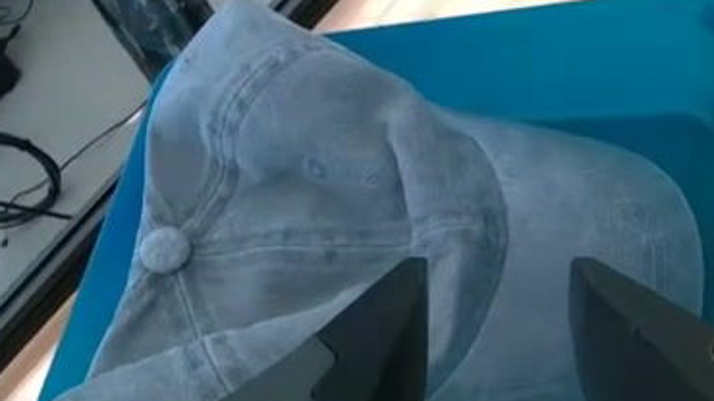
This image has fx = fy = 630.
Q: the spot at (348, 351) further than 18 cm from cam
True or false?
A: false
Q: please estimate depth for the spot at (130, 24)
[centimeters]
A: 135.7 cm
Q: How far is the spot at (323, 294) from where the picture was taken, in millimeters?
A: 219 mm
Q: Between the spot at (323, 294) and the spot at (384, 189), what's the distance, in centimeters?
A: 4.3 cm
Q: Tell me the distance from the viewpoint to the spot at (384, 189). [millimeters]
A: 205 mm
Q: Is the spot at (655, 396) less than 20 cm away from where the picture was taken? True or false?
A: true
